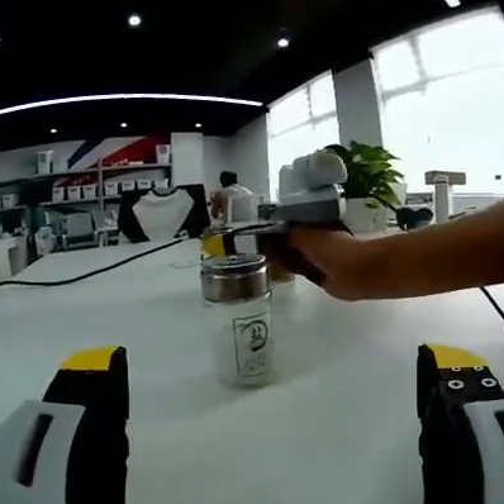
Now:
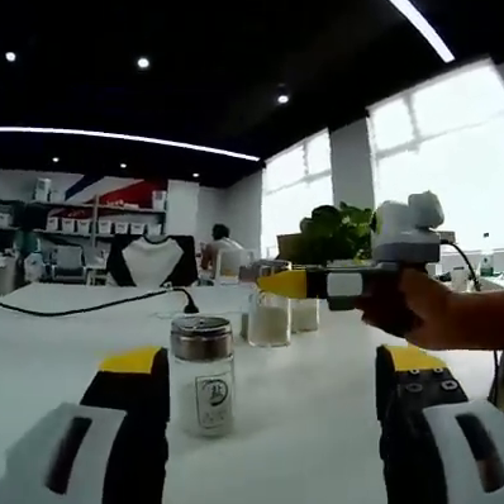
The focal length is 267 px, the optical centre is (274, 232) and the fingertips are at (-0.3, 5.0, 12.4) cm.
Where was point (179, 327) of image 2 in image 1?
[209, 266]
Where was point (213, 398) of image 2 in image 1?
[253, 342]
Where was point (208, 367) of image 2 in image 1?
[244, 308]
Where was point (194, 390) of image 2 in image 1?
[232, 335]
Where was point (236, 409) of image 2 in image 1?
[276, 353]
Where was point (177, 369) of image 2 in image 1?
[209, 314]
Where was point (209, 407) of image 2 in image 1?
[249, 352]
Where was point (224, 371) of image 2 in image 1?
[263, 311]
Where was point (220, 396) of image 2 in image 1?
[261, 340]
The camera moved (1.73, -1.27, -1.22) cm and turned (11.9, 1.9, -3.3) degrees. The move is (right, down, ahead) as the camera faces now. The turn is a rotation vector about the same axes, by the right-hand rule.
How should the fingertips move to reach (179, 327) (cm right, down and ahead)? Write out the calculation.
In image 1: (209, 266)
Lens distortion: too large to triangulate
Depth by eye: about 16.1 cm
Right of the camera: about -6.4 cm
Down from the camera: about 6.3 cm
Offset = (right, down, depth) - fingertips = (-6.4, 6.3, 16.1) - (-0.3, 5.0, 12.4) = (-6.1, 1.3, 3.7) cm
If I closed now, would that point be between the fingertips? no
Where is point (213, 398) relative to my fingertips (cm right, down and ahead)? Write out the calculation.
In image 1: (253, 342)
Lens distortion: too large to triangulate
Depth by eye: about 14.9 cm
Right of the camera: about -4.1 cm
Down from the camera: about 11.0 cm
Offset = (right, down, depth) - fingertips = (-4.1, 11.0, 14.9) - (-0.3, 5.0, 12.4) = (-3.8, 6.0, 2.5) cm
If I closed now, would that point be between the fingertips? no
